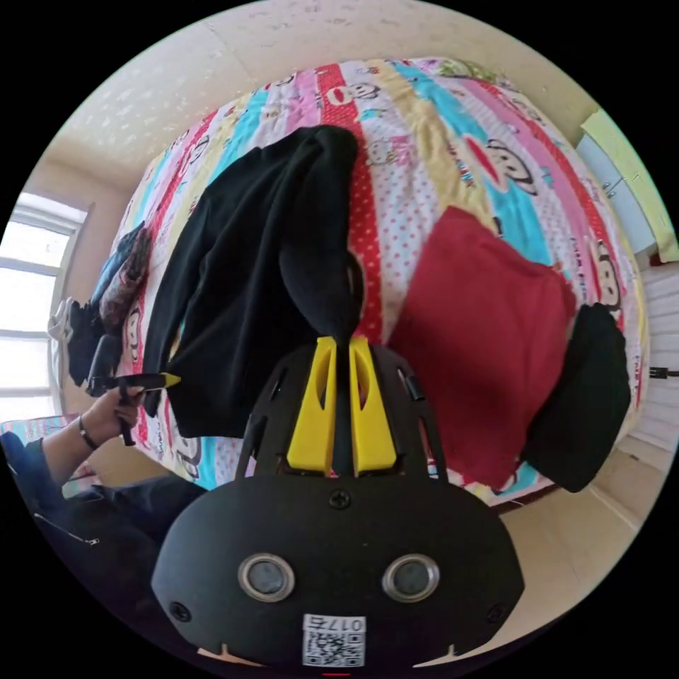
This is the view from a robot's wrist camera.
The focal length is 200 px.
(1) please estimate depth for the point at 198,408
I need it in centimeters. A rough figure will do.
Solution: 30 centimeters
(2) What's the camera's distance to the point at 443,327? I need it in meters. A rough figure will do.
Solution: 0.24 meters
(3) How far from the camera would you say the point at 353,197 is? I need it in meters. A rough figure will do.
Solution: 0.29 meters
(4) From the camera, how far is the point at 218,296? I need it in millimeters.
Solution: 328 millimeters
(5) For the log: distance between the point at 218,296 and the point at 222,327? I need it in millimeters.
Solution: 62 millimeters
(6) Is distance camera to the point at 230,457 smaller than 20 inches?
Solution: Yes
